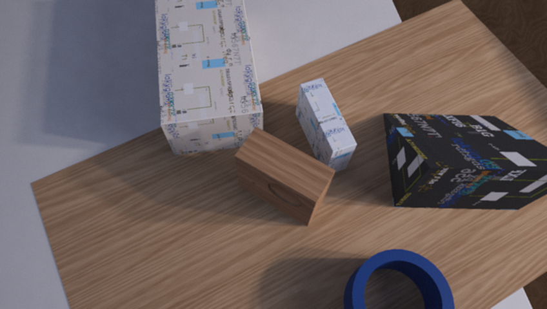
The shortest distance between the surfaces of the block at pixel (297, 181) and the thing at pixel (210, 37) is 2 centimeters.
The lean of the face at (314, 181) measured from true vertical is 90°.
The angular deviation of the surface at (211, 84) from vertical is 90°.
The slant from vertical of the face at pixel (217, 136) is 0°.
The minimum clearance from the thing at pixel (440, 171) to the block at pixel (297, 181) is 8 centimeters.
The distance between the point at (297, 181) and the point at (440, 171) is 14 centimeters.
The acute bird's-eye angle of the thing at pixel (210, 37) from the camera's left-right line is 81°.
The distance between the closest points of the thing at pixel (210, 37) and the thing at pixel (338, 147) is 5 centimeters.
